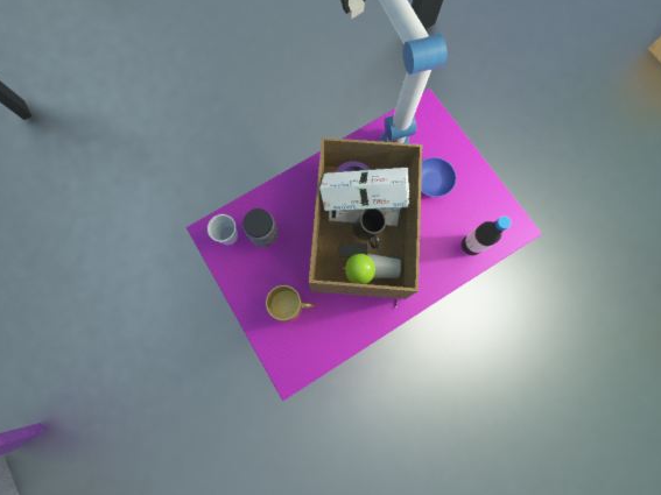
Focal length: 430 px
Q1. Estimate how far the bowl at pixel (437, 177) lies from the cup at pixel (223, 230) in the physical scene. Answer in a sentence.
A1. My estimate is 0.64 metres.

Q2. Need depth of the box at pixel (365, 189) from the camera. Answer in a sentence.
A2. I'd estimate 1.04 metres.

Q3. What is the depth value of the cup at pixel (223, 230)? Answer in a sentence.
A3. I'd estimate 1.23 metres.

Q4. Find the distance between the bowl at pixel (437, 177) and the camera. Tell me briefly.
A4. Maybe 1.27 metres.

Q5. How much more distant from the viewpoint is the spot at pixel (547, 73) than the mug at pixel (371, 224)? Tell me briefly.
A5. Around 1.09 metres, I think.

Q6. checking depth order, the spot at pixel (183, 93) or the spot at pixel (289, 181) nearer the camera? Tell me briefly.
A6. The spot at pixel (289, 181), by the look of it.

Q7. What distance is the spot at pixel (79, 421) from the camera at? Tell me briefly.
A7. About 1.86 metres.

